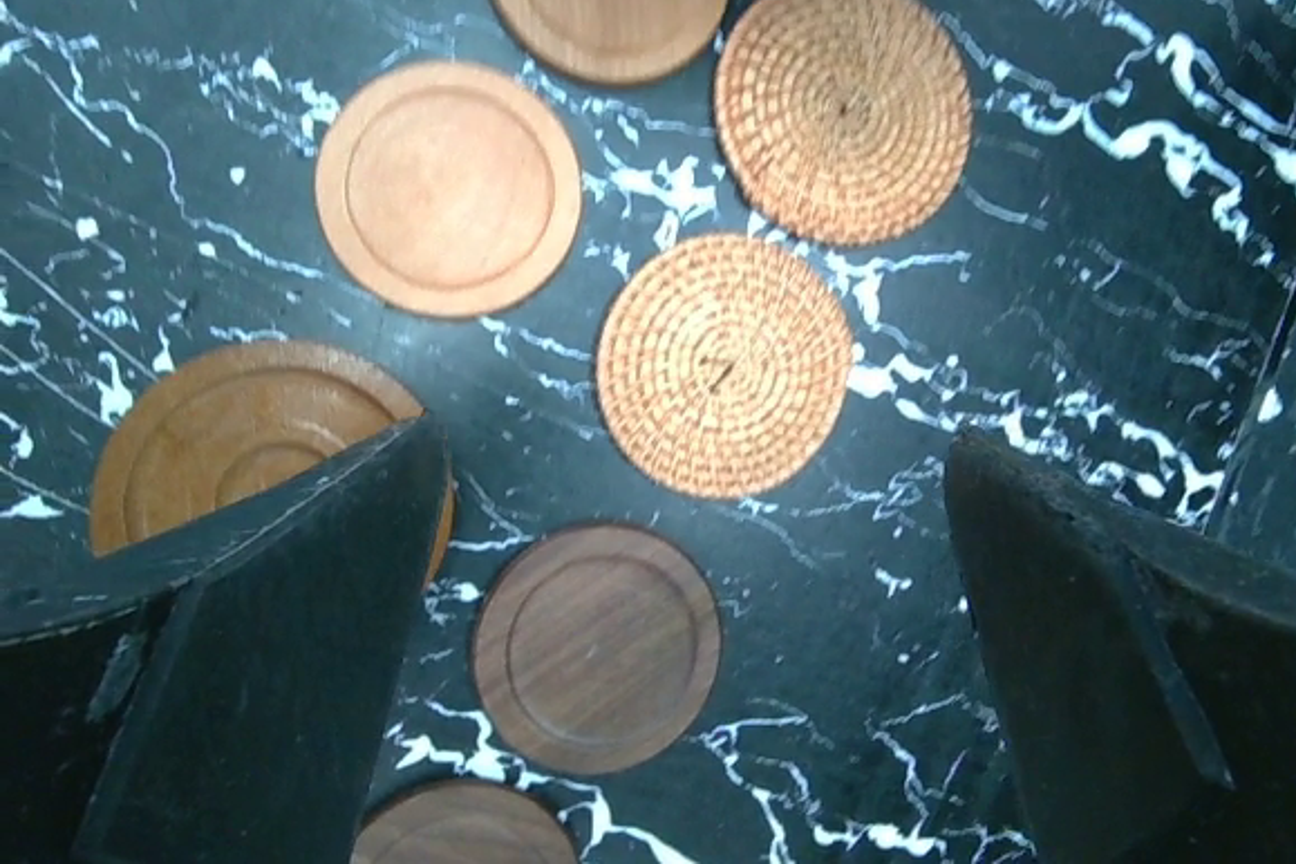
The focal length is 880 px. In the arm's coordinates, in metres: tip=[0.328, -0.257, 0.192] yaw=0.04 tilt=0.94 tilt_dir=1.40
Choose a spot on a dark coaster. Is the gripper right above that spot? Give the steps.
Dark coaster: pixel (462, 824)
Going straight down, the gripper lands at: (566, 402)
Gap right in the image ≈ -0.036 m
Gap up in the image ≈ -0.146 m
Image right, in the arm's axes = (cos(yaw), sin(yaw)) = (cos(0.04), sin(0.04)) = (0.999, 0.040)
Image up, in the arm's axes = (-sin(yaw), cos(yaw)) = (-0.040, 0.999)
Move = gap right × image right + gap up × image up = -0.036 × (0.999, 0.040) + (-0.146) × (-0.040, 0.999) = (-0.030, -0.147) m
Goal = tip + move = (0.328, -0.257) + (-0.030, -0.147) = (0.298, -0.404) m
Distance to move = √((-0.030)² + (-0.147)²) = 0.150 m
Lined up (within 0.02 m)? 0.150 ≥ 0.02, so no
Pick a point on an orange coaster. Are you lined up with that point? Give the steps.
Orange coaster: pixel (224, 428)
Going straight down, the gripper lands at: (566, 402)
Gap right in the image ≈ -0.111 m
Gap up in the image ≈ -0.008 m
Image right, in the arm's axes = (cos(yaw), sin(yaw)) = (cos(0.04), sin(0.04)) = (0.999, 0.040)
Image up, in the arm's axes = (-sin(yaw), cos(yaw)) = (-0.040, 0.999)
Move = gap right × image right + gap up × image up = -0.111 × (0.999, 0.040) + (-0.008) × (-0.040, 0.999) = (-0.111, -0.012) m
Goal = tip + move = (0.328, -0.257) + (-0.111, -0.012) = (0.217, -0.269) m
Distance to move = √((-0.111)² + (-0.012)²) = 0.112 m
Lined up (within 0.02 m)? 0.112 ≥ 0.02, so no
